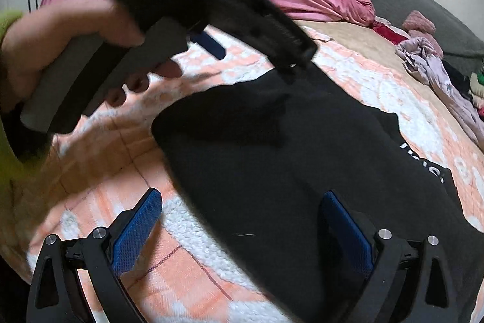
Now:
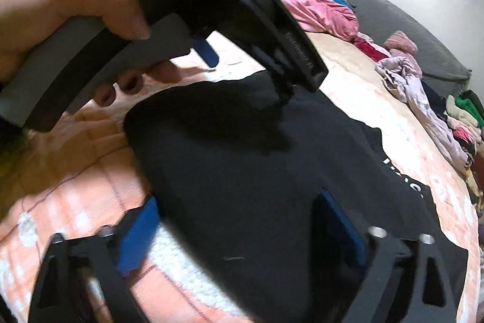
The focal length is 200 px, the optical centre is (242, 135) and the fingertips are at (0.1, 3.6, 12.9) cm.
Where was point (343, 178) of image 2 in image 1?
[354, 167]
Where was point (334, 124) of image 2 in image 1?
[345, 113]
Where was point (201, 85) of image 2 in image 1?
[217, 89]
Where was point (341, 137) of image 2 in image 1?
[352, 126]
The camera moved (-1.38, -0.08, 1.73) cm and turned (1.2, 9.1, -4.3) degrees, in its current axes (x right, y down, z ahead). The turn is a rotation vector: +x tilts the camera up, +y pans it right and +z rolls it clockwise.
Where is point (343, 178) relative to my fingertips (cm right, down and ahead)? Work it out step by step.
Match in image 1: (354, 167)
Lens distortion: too large to triangulate
Estimated depth ≈ 14.5 cm
Right of the camera ≈ 8.2 cm
Down from the camera ≈ 3.5 cm
Offset = (right, down, depth) - fingertips = (8.2, 3.5, 14.5) - (0.1, 3.6, 12.9) = (8.1, -0.1, 1.6) cm
Is that point where the fingertips would close? no
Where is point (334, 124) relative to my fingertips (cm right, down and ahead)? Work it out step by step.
Match in image 1: (345, 113)
Lens distortion: too large to triangulate
Estimated depth ≈ 19.0 cm
Right of the camera ≈ 9.4 cm
Down from the camera ≈ -1.1 cm
Offset = (right, down, depth) - fingertips = (9.4, -1.1, 19.0) - (0.1, 3.6, 12.9) = (9.3, -4.7, 6.1) cm
Is that point where the fingertips would close? no
